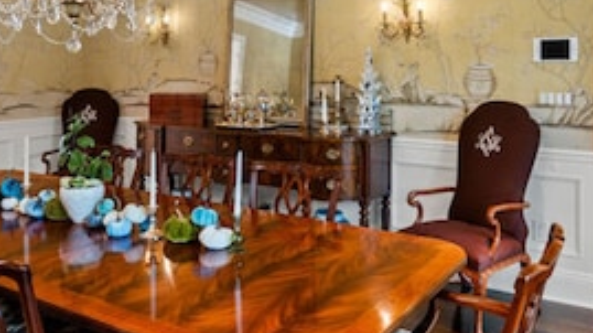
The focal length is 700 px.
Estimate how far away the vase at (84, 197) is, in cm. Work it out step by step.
Endpoints: (78, 176), (78, 224)
True size: about 18.4 cm
Size in pixels = 224 - 176 = 48 px
Depth = focal length * true size / size in pixels = 700 * 18.4 / 48 = 268.3 cm
